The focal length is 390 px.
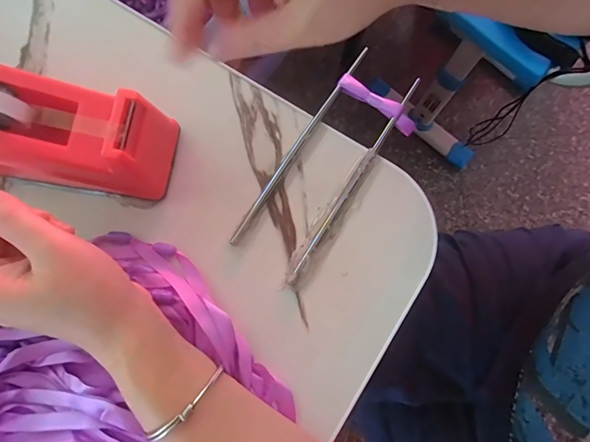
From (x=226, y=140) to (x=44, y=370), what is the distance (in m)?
0.200

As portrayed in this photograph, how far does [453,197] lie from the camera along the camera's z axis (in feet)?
3.359

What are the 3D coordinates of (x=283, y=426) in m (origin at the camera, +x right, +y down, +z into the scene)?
(-0.007, 0.127, 0.242)

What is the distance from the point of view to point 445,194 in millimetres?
1028

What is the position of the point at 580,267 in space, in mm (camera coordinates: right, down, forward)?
(294, 48, 401)

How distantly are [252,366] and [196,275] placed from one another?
2.87 inches

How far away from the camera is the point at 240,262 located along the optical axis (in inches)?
10.98

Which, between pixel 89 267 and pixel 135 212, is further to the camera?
pixel 135 212

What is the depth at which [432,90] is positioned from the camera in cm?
87.2

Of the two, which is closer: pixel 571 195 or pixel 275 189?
pixel 275 189

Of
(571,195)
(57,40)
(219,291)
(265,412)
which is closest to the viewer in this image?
(265,412)

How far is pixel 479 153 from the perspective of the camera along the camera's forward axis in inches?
40.45

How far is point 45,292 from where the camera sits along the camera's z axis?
0.194m

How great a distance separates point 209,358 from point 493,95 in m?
1.102

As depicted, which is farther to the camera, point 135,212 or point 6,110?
point 135,212

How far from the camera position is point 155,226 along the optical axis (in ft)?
0.927

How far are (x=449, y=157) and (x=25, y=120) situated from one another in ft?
3.141

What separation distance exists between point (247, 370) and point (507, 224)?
0.943 meters

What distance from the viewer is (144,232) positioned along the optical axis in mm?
281

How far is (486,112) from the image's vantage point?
1.068m

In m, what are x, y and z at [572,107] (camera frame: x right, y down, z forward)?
(0.774, -0.318, 1.089)

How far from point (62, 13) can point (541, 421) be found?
45.0cm

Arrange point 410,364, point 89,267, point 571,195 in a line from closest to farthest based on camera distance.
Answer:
point 89,267 < point 410,364 < point 571,195
